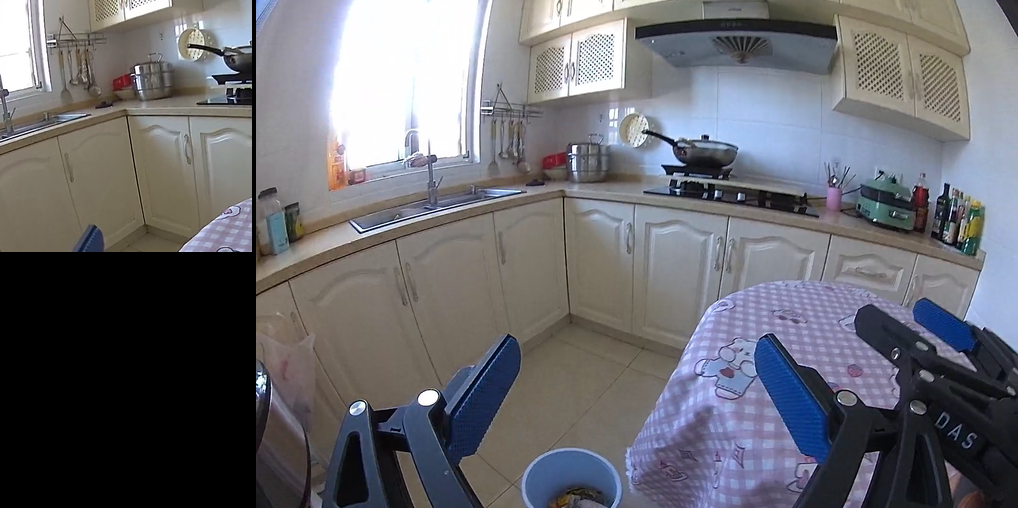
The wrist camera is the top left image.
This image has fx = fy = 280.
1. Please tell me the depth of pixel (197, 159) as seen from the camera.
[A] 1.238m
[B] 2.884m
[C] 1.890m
[A]
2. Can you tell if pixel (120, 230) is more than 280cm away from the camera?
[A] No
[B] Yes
[A]
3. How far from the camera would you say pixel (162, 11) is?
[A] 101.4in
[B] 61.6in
[B]
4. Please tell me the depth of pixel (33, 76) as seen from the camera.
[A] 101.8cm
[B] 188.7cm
[B]
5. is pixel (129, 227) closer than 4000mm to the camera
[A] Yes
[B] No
[A]
